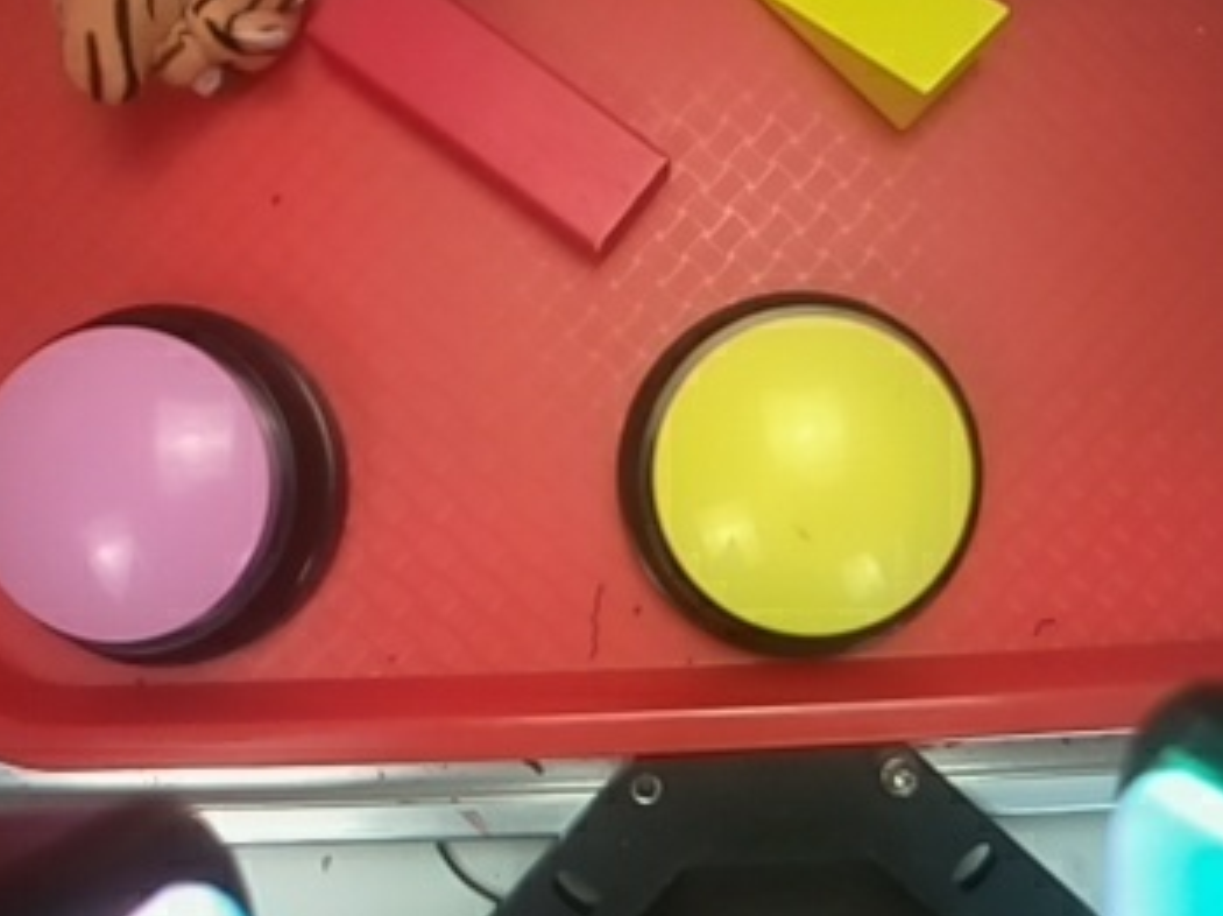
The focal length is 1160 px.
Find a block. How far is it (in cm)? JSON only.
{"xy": [483, 99], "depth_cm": 27.2}
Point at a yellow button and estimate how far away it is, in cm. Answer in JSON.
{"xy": [798, 473], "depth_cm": 25.2}
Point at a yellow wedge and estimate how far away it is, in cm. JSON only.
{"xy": [871, 5], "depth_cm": 27.7}
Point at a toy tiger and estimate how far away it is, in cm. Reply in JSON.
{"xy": [172, 5], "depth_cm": 25.6}
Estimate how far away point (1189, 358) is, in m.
0.292
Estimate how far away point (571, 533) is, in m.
0.283
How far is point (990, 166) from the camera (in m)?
0.292
